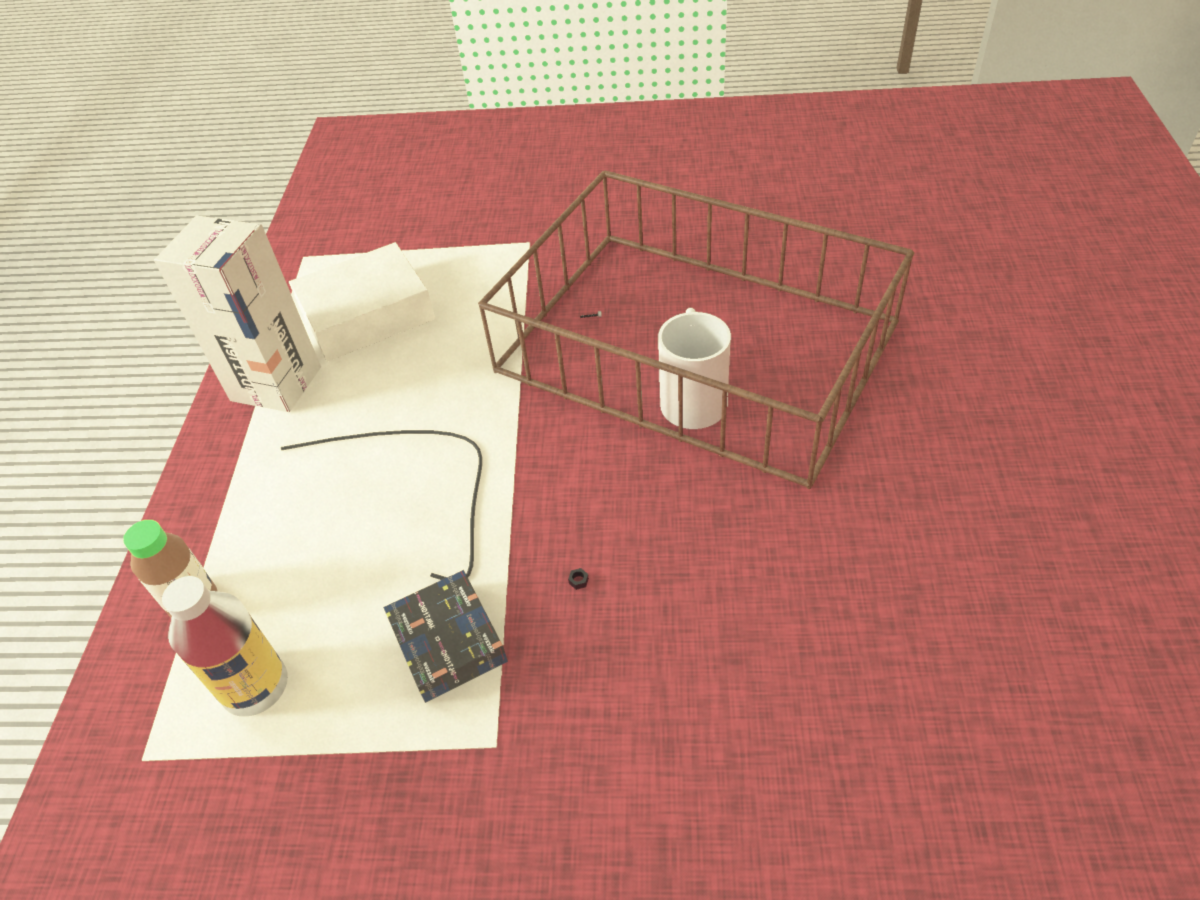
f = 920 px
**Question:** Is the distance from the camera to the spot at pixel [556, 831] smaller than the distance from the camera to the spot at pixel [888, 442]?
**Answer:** Yes.

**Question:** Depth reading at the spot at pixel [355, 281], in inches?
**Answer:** Close to 41.7 inches.

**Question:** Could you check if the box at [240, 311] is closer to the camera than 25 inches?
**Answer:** No.

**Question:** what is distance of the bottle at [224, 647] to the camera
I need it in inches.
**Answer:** About 27.2 inches from the camera.

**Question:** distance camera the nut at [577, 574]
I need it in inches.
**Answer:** Roughly 32.6 inches.

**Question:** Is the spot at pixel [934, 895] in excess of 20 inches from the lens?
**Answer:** Yes.

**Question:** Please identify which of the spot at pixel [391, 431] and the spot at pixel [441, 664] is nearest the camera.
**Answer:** The closer one is the spot at pixel [441, 664].

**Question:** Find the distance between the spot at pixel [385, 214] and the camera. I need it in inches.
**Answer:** 48.0 inches, roughly.

